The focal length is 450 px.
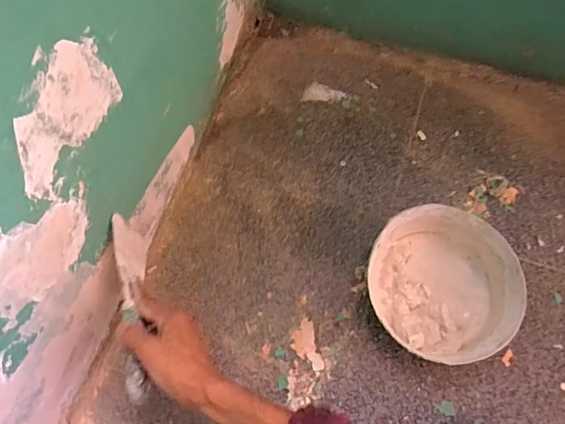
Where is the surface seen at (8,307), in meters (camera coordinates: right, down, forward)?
(-0.237, 0.083, 0.400)

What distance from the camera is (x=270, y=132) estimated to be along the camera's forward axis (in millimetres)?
699

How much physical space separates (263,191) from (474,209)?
30.8 cm

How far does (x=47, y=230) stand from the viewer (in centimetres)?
41.9

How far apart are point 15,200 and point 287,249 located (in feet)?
1.13

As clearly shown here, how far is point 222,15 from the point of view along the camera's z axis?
64.7 centimetres

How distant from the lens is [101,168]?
0.47 metres

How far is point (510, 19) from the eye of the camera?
2.191ft

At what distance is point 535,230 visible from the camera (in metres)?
0.63

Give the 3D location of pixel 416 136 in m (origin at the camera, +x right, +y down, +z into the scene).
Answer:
(0.208, -0.117, 0.683)

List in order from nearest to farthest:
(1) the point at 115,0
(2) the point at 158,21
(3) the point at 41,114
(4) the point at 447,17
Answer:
(3) the point at 41,114 < (1) the point at 115,0 < (2) the point at 158,21 < (4) the point at 447,17

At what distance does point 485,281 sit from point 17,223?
54.4cm

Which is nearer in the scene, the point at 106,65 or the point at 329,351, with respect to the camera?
the point at 106,65

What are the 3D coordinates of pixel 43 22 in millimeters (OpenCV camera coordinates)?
(-183, -145, 349)

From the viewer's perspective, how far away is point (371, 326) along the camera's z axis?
58.9 centimetres

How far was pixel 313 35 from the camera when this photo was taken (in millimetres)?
767

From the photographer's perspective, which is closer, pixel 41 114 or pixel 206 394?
pixel 41 114

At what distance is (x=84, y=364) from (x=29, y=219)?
0.24 metres

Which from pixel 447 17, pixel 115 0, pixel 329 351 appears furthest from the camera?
pixel 447 17

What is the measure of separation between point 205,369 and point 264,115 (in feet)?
1.33

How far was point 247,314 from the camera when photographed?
60.0 cm

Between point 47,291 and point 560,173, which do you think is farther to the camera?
point 560,173

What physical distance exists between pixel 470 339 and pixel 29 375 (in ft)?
1.63
